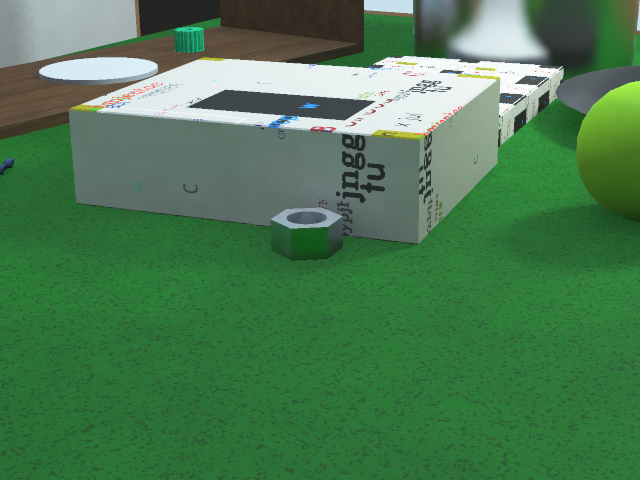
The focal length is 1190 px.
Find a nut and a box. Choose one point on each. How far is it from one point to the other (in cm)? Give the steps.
Nut: pixel (306, 233), depth ≈ 59.5 cm
Box: pixel (290, 144), depth ≈ 62.8 cm
Gap in the image plane ≈ 4.8 cm
Depth gap = 62.8 - 59.5 = 3.3 cm
Total distance = √(gap in the image plane² + depth gap²) = √(4.8² + 3.3²) = 5.8 cm
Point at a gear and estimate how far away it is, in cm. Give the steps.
Position in the image: (189, 39)
Opposite edges: (175, 40), (203, 40)
Size in pixels = 203 - 175 = 28 px
Actual size ≈ 2.6 cm
Distance from the camera = focal length · actual size / size in pixels = 1190 · 2.6 / 28 = 110.5 cm
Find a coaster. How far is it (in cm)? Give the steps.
Position in the image: (98, 71)
Opposite edges: (39, 74), (157, 67)
Size in pixels = √((157 - 39)² + (74 - 67)²) = 118 px
Actual size ≈ 9.7 cm
Distance from the camera = focal length · actual size / size in pixels = 1190 · 9.7 / 118 = 97.8 cm
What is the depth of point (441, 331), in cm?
51.4
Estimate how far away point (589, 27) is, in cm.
97.1
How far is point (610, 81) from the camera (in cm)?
92.3
